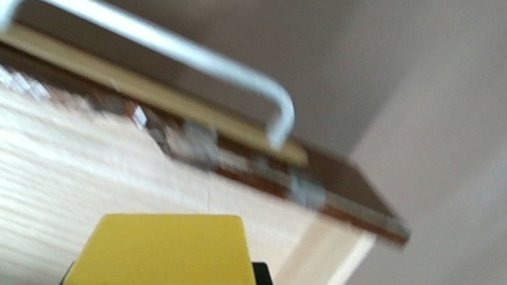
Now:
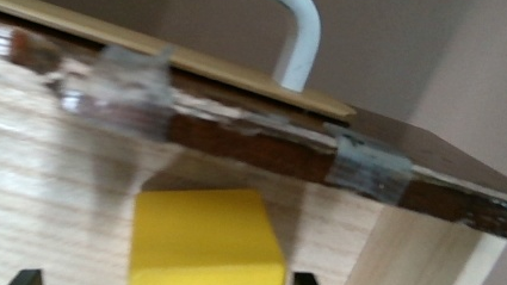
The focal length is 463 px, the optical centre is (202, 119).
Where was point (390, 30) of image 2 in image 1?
[349, 88]
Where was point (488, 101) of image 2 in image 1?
[411, 143]
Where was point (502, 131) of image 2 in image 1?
[418, 164]
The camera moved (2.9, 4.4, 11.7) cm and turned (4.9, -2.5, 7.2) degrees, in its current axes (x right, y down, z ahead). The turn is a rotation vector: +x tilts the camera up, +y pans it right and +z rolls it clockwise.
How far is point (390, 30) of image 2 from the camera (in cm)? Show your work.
In image 1: (349, 88)
Lens distortion: small
With the camera's turn undone = (349, 88) rotated by (-4.9, 2.5, -7.2) degrees = (368, 108)
Parallax in y = 108 - 30 = 78 px
Pixels from centre = 108 - 119 = -11 px
Depth = (focal length · move down - pixels from centre · move ahead) / parallax = (463 · 4.4 - (-11) · 11.7) / 78 = (2037.2 - (-128.7)) / 78 = 2165.9 / 78 = 27.8 cm
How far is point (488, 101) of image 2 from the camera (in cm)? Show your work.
In image 1: (411, 143)
Lens distortion: small
With the camera's turn undone = (411, 143) rotated by (-4.9, 2.5, -7.2) degrees = (441, 155)
Parallax in y = 155 - 101 = 54 px
Pixels from centre = 155 - 119 = 36 px
Depth = (focal length · move down - pixels from centre · move ahead) / parallax = (463 · 4.4 - 36 · 11.7) / 54 = (2037.2 - 421.2) / 54 = 1616 / 54 = 29.9 cm
